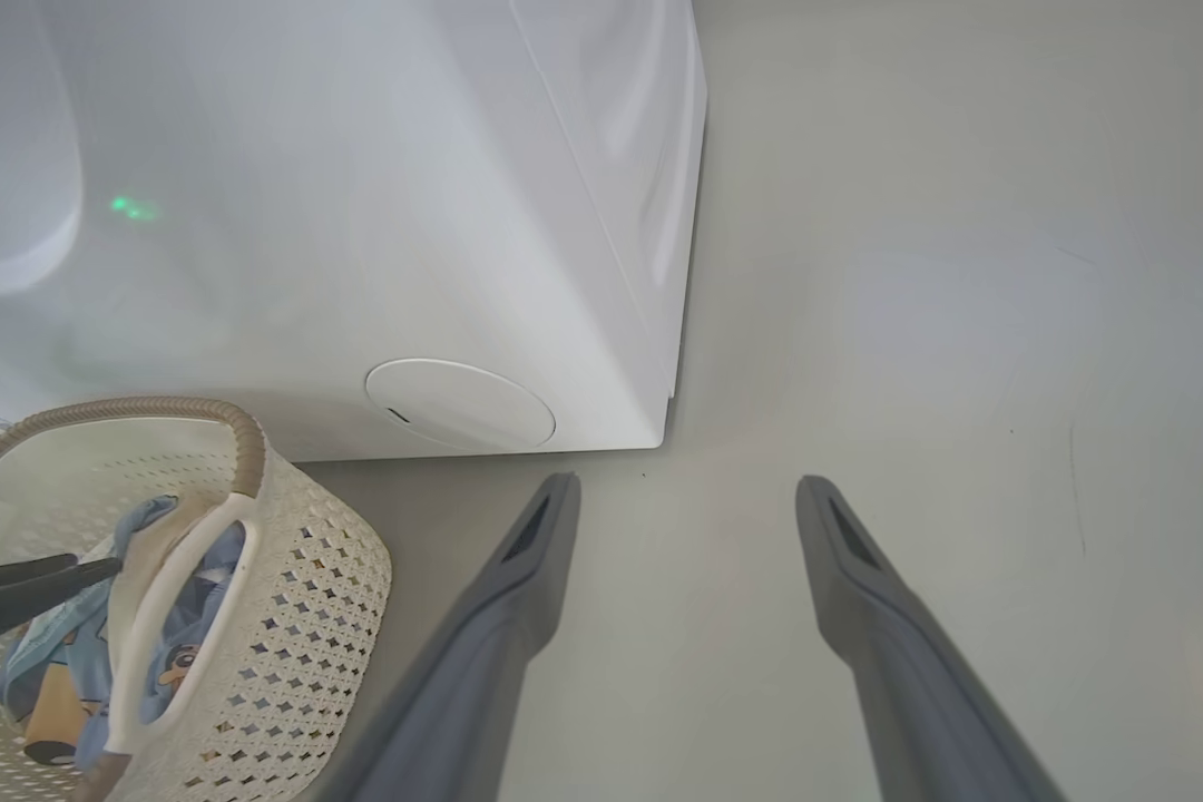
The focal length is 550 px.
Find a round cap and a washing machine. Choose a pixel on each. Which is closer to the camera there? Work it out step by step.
Round cap: pixel (458, 403), depth ~ 30.9 cm
Washing machine: pixel (349, 223), depth ~ 19.8 cm
Compare the depths: 19.8 < 30.9
Closer to the camera: washing machine
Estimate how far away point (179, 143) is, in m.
0.17
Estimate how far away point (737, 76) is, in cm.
57.8
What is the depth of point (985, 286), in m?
0.36
